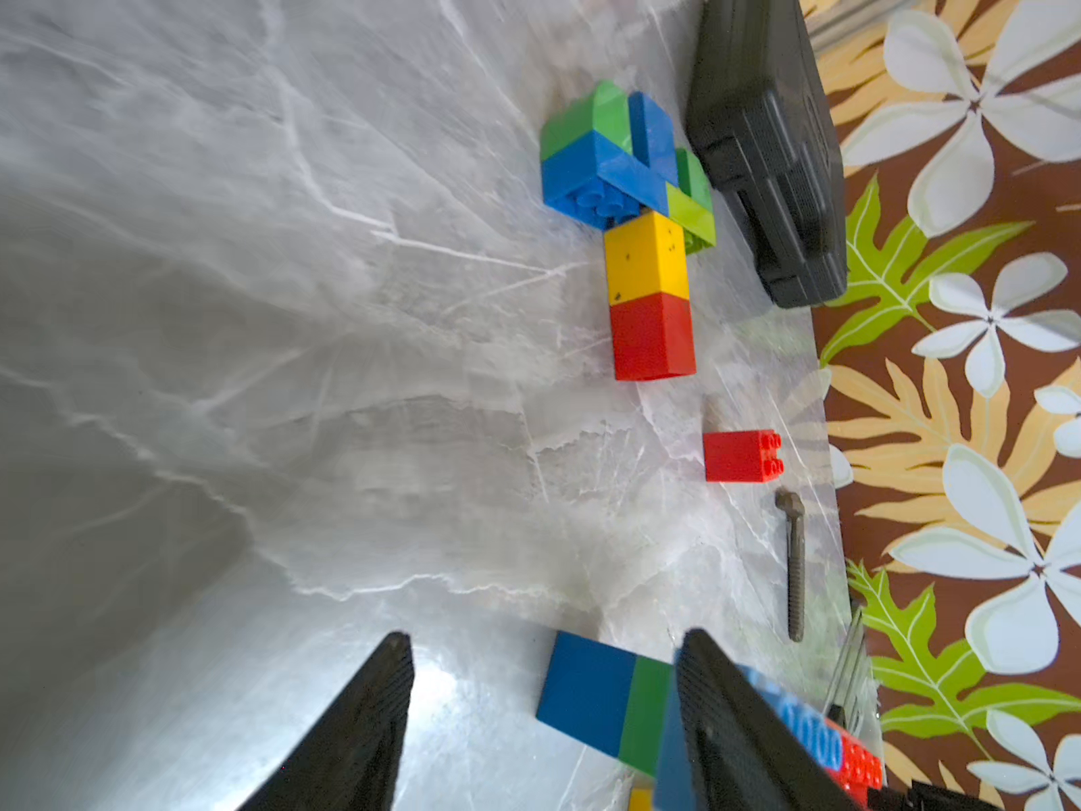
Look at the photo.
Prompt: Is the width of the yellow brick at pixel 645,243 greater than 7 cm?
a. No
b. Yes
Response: a.

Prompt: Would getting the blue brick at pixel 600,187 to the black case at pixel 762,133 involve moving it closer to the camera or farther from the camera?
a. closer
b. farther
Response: b.

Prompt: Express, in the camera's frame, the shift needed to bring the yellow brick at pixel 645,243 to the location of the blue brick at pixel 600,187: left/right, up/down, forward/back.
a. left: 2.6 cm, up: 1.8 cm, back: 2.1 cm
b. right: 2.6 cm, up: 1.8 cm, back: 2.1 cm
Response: a.

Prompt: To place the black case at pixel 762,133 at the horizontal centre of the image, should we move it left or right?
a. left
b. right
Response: a.

